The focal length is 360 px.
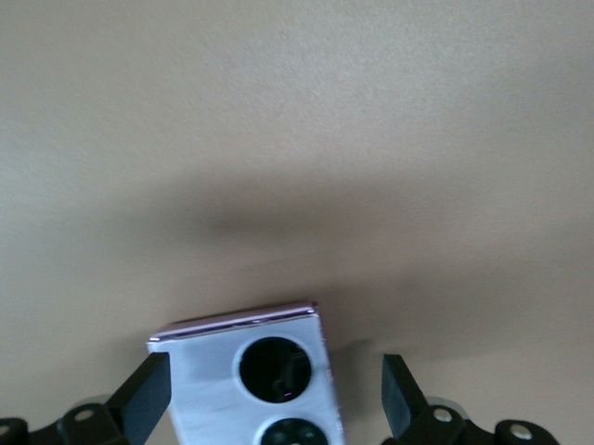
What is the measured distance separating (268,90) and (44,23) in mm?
90

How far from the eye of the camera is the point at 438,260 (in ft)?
0.507

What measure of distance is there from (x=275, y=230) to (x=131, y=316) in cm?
7.8

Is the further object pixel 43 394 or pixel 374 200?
pixel 43 394

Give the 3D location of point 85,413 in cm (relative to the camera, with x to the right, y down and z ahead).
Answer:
(-6.3, 5.5, 10.5)

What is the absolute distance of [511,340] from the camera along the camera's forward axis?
6.34 inches

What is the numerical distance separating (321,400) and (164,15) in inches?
6.63

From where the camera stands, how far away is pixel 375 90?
0.141 m

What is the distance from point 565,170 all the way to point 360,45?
0.318ft

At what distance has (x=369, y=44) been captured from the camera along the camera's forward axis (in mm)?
137

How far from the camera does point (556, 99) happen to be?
0.457 ft

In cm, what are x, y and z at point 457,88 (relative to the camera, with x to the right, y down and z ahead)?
(6.1, -5.4, 14.0)

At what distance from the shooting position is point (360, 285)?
15.8 centimetres

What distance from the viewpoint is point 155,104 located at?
14.4 centimetres

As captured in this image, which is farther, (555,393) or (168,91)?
(555,393)

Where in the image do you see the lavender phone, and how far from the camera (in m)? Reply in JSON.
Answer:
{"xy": [248, 380], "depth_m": 0.152}

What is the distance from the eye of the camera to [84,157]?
0.487ft

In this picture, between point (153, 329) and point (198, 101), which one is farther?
point (153, 329)
